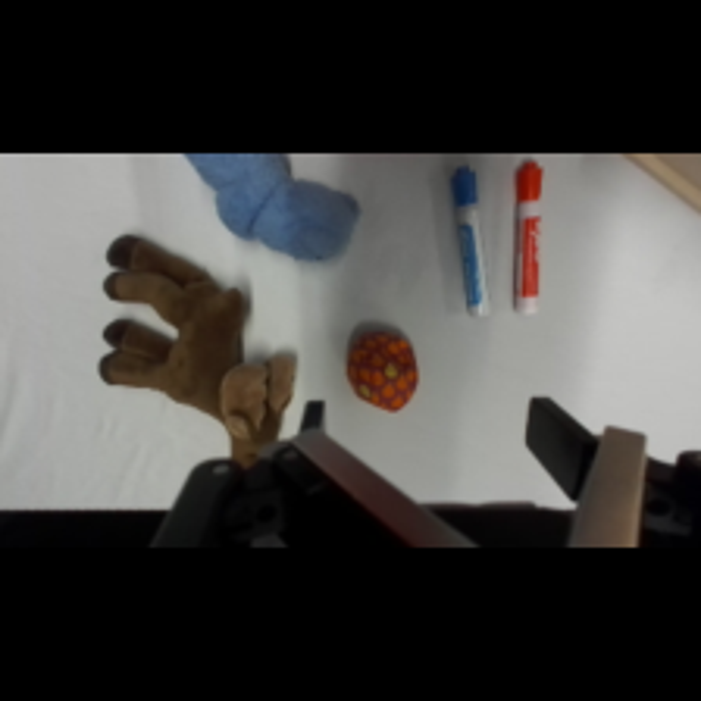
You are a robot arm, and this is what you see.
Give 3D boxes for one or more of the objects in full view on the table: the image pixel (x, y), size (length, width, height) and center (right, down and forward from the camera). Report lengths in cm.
1. blue plush toy: [258, 195]; [11.8, 6.2, 6.0]; [-5.5, -11.3, 29.4] cm
2. blue marker: [464, 179]; [11.8, 2.0, 1.6]; [10.2, -8.9, 32.2] cm
3. orange patterned ball: [383, 370]; [6.3, 5.8, 5.0]; [2.9, 1.3, 33.8] cm
4. brown plush toy: [204, 367]; [19.1, 13.2, 5.7]; [-13.6, 0.2, 33.4] cm

